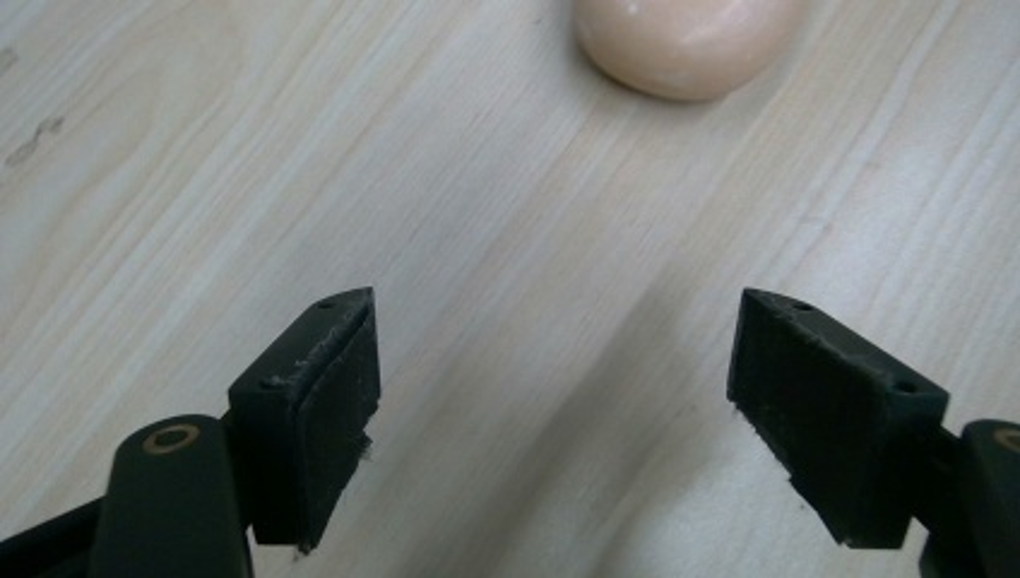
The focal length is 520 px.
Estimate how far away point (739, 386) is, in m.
0.096
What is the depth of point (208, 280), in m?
0.134
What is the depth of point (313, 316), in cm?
8.4
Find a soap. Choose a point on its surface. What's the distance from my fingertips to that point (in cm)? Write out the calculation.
Where the fingertips would meet: at (554, 324), depth ≈ 11.4 cm
Soap: at (684, 49), depth ≈ 11.8 cm
Ahead = object depth - fingertip depth = 11.8 - 11.4 = 0.4 cm
Right of the fingertips ≈ 3.0 cm
Down from the fingertips ≈ -6.2 cm
Total distance = √(ahead² + right² + down²) = √(0.4² + 3.0² + (-6.2)²) = 6.9 cm
